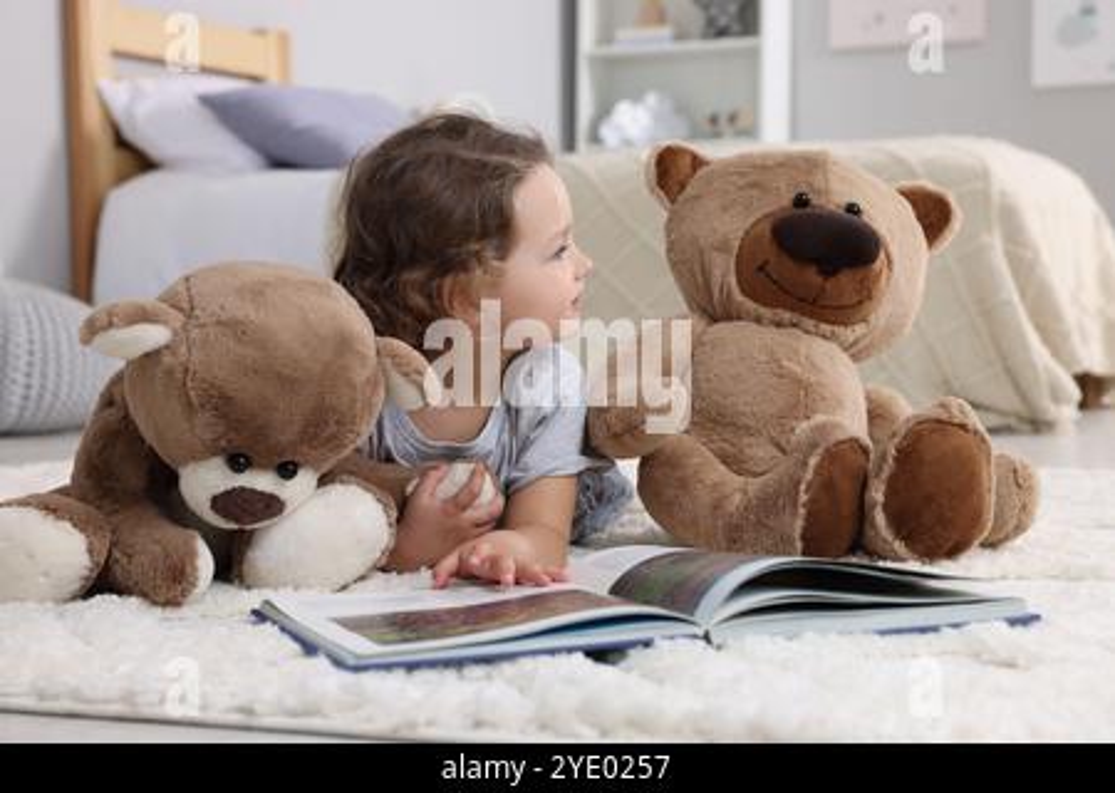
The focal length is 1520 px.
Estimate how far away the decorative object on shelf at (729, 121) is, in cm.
501.2
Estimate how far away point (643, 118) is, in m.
5.057
